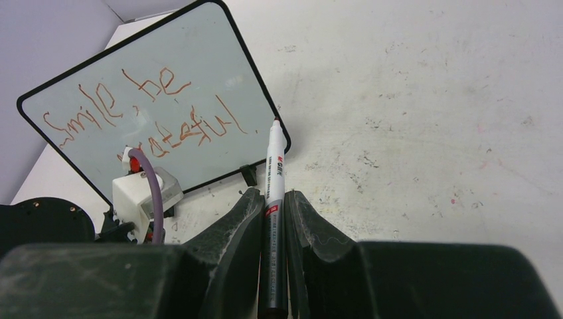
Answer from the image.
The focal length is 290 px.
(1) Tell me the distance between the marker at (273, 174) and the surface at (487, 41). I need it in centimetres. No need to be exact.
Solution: ~42 centimetres
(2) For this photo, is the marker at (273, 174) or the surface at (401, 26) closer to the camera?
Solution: the marker at (273, 174)
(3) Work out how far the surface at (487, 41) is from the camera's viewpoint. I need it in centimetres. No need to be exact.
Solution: ~39 centimetres
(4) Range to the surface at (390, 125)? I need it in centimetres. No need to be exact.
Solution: ~39 centimetres
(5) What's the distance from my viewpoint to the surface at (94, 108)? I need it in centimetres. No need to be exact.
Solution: ~36 centimetres
